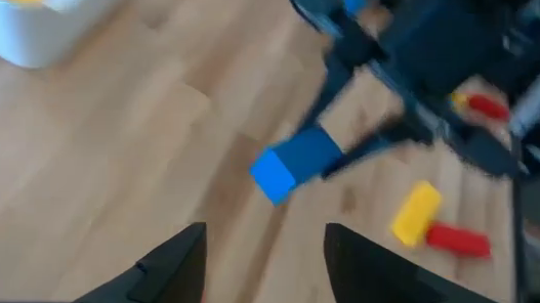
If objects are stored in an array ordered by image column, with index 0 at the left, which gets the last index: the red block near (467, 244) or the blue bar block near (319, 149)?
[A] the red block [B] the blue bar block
A
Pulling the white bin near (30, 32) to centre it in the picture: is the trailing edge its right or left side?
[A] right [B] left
B
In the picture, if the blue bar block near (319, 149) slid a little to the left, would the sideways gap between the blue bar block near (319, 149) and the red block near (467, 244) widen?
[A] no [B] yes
B
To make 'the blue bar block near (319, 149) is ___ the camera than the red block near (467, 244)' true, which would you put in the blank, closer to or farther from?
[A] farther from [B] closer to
B
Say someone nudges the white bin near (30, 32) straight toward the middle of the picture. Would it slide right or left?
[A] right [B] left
A
